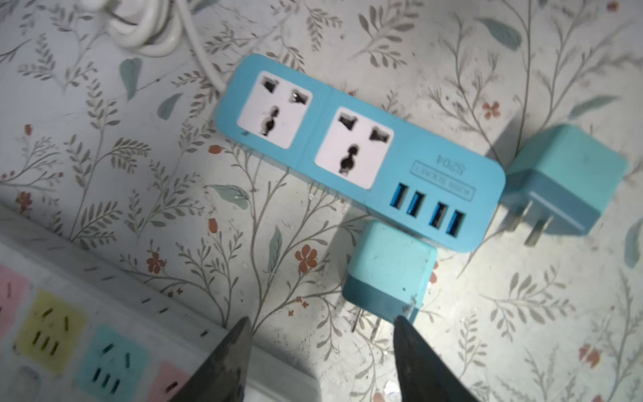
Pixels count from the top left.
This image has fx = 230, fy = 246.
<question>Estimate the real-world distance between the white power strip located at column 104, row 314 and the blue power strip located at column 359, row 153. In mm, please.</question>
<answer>165 mm</answer>
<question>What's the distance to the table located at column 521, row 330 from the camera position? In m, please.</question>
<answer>0.138 m</answer>
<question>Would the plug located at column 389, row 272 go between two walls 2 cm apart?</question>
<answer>No</answer>
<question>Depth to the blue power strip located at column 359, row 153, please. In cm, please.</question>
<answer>12.3 cm</answer>
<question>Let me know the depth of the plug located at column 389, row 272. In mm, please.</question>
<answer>121 mm</answer>
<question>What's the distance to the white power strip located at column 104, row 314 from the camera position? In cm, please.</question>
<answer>12.6 cm</answer>
